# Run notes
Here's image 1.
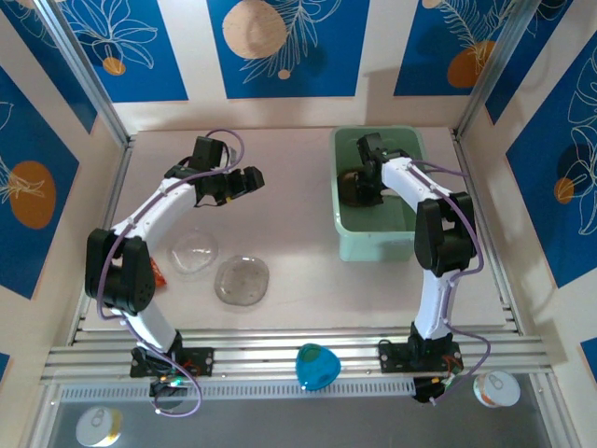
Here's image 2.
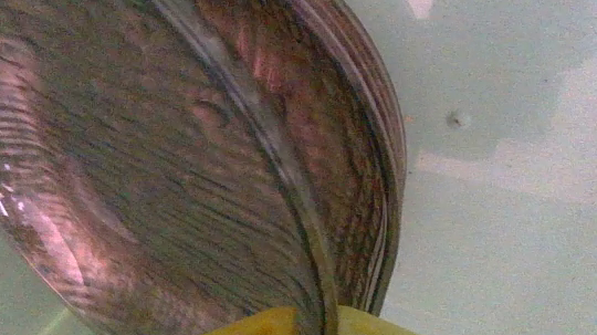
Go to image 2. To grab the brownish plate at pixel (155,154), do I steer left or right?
Left
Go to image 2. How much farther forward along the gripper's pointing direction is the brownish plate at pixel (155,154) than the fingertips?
1.8 inches
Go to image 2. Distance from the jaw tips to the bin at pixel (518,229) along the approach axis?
1.5 inches
